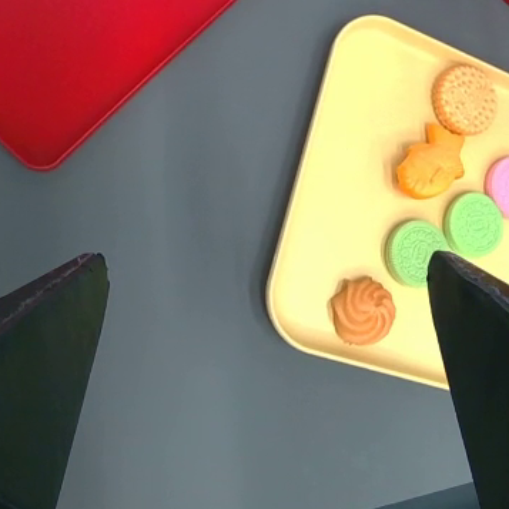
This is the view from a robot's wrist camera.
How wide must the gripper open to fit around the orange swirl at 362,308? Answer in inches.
1.6 inches
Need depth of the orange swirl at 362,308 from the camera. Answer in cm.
33.9 centimetres
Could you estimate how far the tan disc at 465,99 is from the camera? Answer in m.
0.378 metres
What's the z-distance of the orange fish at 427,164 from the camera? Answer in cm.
35.7 centimetres
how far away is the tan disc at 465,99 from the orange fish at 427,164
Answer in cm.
6.0 centimetres
